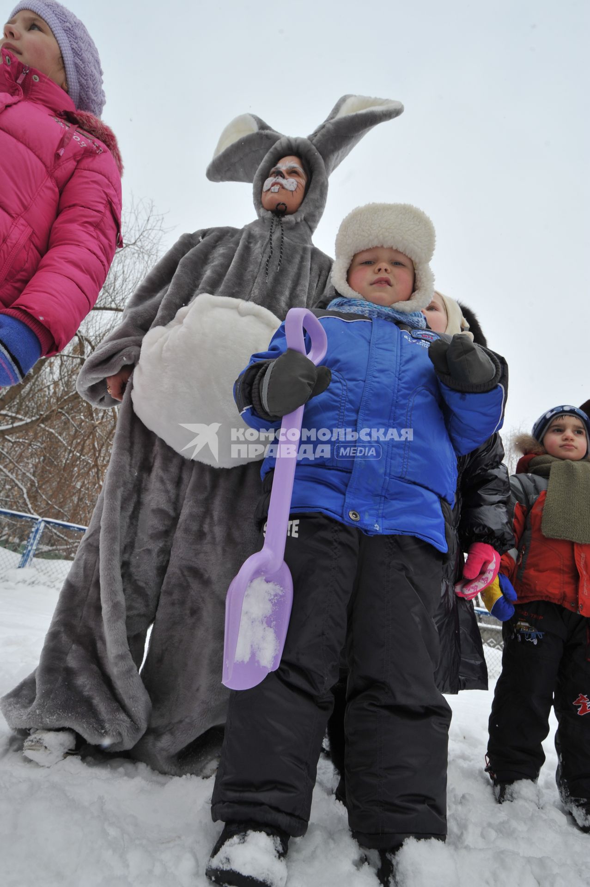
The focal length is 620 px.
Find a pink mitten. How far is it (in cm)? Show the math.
Position in the image: (478, 570)
Edges: (465, 597), (489, 545)
Apparent size = √((489 − 465)² + (597 − 545)²) = 57 px
Real size ≈ 13.1 cm
Depth = focal length × real size ÷ apparent size = 620 × 13.1 ÷ 57 = 142.5 cm
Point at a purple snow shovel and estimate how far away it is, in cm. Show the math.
Position in the image: (268, 563)
Edges: (244, 688), (311, 313)
Apparent size = √((311 − 244)² + (688 − 313)²) = 381 px
Real size ≈ 60.4 cm
Depth = focal length × real size ÷ apparent size = 620 × 60.4 ÷ 381 = 98.3 cm
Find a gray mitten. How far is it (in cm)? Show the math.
Position in the image: (464, 365)
Edges: (430, 347), (497, 381)
Apparent size = √((497 − 430)² + (381 − 347)²) = 75 px
Real size ≈ 13.2 cm
Depth = focal length × real size ÷ apparent size = 620 × 13.2 ÷ 75 = 109.1 cm
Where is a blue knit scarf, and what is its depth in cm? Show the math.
Position in the image: (378, 311)
Edges: (331, 301), (425, 322)
Apparent size = √((425 − 331)² + (322 − 301)²) = 96 px
Real size ≈ 20.6 cm
Depth = focal length × real size ÷ apparent size = 620 × 20.6 ÷ 96 = 133.0 cm
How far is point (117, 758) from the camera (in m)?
1.186
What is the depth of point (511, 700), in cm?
148.3
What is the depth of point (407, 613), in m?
1.030
